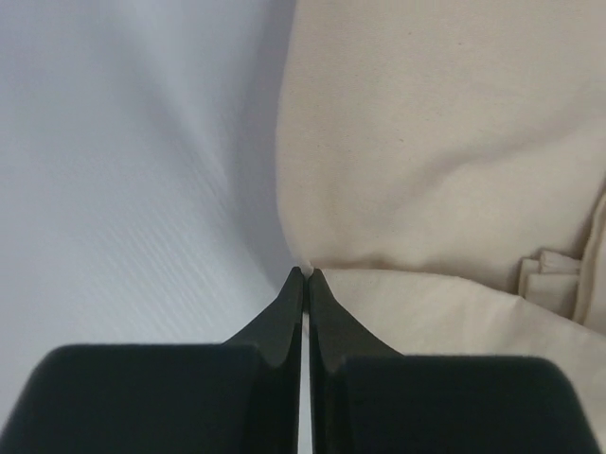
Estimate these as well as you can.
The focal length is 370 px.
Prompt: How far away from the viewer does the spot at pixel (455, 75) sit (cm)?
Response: 17.1 centimeters

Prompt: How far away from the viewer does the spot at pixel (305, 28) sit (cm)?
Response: 16.0 centimeters

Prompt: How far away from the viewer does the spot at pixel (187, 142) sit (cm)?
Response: 17.3 centimeters

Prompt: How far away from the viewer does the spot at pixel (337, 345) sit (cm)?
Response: 7.8 centimeters

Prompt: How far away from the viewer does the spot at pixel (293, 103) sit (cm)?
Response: 16.8 centimeters

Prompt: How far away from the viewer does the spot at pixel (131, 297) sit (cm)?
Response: 19.6 centimeters

